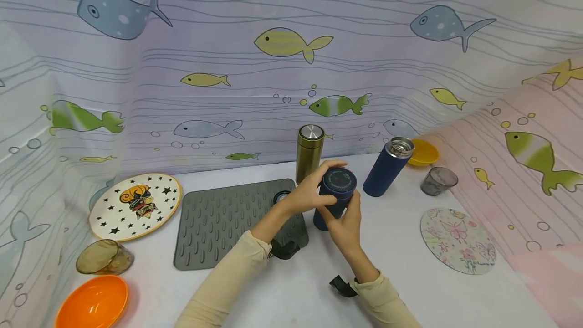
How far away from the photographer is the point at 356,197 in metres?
0.42

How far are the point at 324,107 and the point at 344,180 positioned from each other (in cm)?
24.6

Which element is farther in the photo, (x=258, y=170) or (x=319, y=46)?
(x=258, y=170)

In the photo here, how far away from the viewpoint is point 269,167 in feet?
2.24

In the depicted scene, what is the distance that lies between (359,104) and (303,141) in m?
0.21

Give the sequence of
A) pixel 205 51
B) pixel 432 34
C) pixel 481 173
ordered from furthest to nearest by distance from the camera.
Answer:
pixel 481 173 → pixel 432 34 → pixel 205 51

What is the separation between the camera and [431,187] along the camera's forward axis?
2.069ft

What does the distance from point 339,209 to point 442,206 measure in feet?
1.27

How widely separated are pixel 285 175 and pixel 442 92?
473 millimetres

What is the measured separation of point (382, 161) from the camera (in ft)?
1.78

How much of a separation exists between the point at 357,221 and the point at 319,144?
20.6cm

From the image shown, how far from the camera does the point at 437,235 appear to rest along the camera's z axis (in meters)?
0.56

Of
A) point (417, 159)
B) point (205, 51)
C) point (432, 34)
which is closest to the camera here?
point (205, 51)

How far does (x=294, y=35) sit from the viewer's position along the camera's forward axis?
394 millimetres

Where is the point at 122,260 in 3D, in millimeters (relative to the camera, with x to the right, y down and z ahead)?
(-373, 232, 460)

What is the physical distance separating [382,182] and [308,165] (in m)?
0.21

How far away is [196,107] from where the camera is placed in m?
0.48

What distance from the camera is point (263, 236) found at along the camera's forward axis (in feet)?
1.19

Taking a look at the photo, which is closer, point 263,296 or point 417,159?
point 263,296

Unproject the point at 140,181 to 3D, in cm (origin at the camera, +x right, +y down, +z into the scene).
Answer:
(-45.0, 5.5, 61.9)

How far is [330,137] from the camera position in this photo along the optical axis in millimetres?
646

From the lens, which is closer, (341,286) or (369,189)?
(341,286)

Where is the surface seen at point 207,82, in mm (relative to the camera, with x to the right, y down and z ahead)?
(-181, -185, 437)
